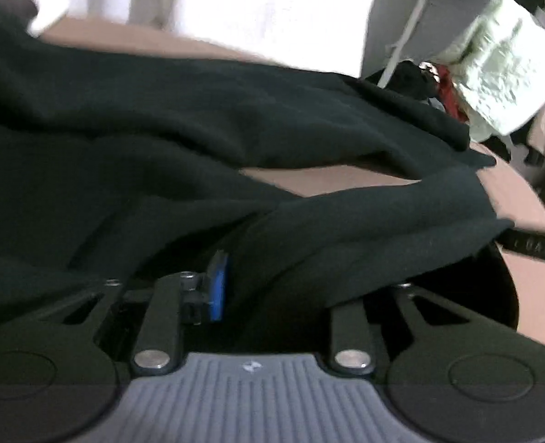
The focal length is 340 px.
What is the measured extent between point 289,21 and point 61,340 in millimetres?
621

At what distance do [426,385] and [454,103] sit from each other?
997 mm

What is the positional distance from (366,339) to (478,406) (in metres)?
0.03

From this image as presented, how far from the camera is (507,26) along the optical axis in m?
0.60

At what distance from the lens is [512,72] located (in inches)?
26.78

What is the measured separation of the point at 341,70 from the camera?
0.61 metres

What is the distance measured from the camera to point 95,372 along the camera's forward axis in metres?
0.06

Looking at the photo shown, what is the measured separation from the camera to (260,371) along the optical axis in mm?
63

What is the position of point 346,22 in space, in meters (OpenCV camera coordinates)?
(0.146, -0.373, 0.558)

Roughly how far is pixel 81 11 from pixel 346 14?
50.4 centimetres

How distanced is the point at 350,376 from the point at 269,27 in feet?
2.00

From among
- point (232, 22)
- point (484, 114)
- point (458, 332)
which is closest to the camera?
point (458, 332)

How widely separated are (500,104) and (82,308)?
3.387 ft

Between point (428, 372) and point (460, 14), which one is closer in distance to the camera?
point (428, 372)

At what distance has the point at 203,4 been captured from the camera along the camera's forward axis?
49.3 cm

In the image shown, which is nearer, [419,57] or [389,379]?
[389,379]

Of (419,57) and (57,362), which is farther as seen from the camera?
(419,57)

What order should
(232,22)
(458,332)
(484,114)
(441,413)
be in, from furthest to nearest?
(484,114) > (232,22) > (458,332) > (441,413)

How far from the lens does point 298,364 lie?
6.5 cm

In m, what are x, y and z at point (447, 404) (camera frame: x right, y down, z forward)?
(0.033, 0.034, 0.051)

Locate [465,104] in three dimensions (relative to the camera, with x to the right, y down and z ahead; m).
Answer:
(0.556, -0.320, 0.819)

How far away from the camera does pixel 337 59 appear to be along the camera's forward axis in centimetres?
60.0

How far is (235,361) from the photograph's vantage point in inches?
2.58
